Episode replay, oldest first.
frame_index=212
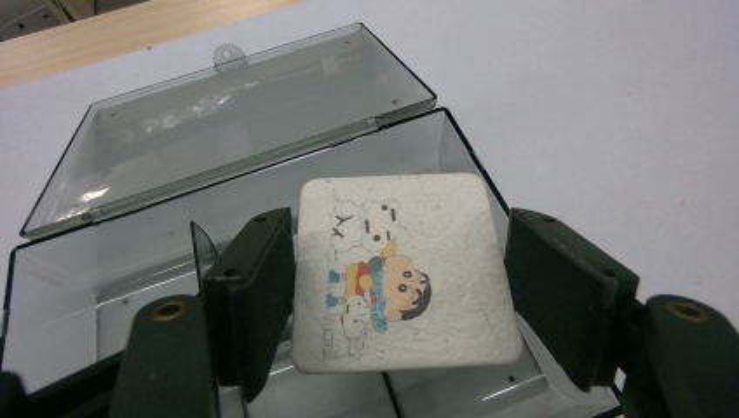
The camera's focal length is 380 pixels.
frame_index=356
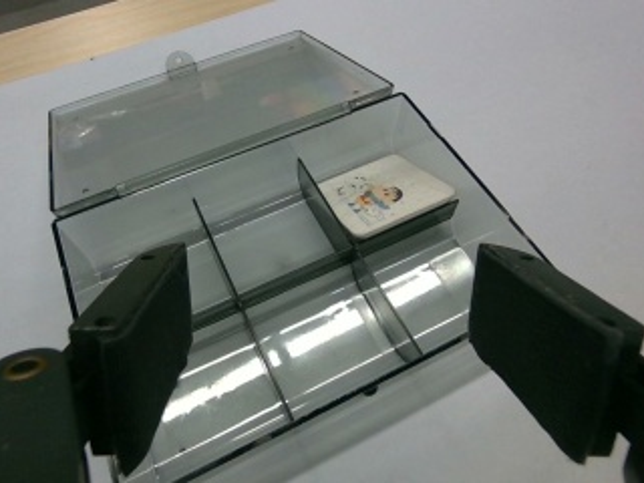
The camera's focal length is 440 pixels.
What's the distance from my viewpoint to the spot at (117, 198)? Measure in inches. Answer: 7.7 inches
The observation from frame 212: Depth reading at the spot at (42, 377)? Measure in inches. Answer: 5.4 inches
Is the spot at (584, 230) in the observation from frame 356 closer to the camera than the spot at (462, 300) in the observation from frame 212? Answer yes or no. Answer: No
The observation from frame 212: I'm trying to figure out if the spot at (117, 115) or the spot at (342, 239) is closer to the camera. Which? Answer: The spot at (342, 239)
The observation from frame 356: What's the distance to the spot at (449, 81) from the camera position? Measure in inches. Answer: 12.0 inches
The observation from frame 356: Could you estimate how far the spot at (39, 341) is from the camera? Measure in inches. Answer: 8.0 inches
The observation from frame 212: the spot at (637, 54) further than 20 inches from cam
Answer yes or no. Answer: No
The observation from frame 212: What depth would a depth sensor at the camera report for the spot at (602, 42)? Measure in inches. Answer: 9.5 inches
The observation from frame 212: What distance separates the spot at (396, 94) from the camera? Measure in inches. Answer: 7.4 inches
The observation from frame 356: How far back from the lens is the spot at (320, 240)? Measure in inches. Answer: 9.3 inches
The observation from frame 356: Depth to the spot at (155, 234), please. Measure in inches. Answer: 8.8 inches
